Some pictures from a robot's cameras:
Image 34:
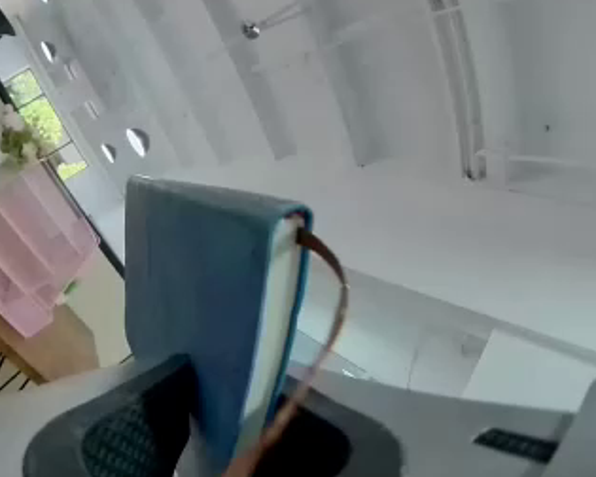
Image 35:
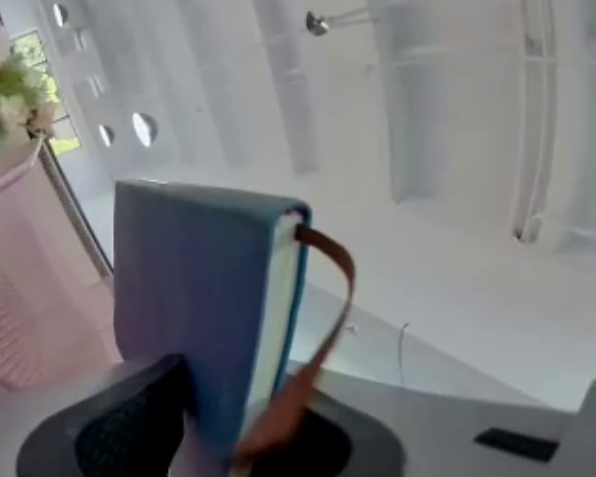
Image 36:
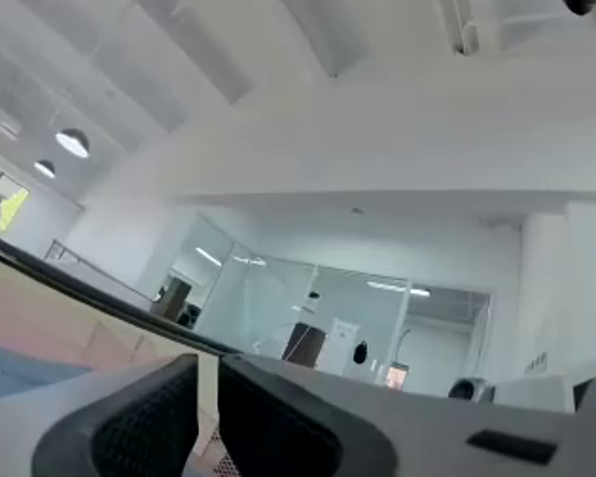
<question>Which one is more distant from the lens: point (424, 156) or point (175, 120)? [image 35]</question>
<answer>point (175, 120)</answer>
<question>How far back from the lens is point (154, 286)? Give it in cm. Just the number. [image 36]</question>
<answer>295</answer>
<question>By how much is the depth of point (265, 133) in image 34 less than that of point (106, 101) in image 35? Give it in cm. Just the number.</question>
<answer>60</answer>
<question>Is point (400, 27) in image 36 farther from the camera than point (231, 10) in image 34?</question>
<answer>no</answer>
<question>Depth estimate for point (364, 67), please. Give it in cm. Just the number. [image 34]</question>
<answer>241</answer>
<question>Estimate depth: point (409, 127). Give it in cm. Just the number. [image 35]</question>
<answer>249</answer>
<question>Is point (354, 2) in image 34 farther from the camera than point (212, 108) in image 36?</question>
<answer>no</answer>
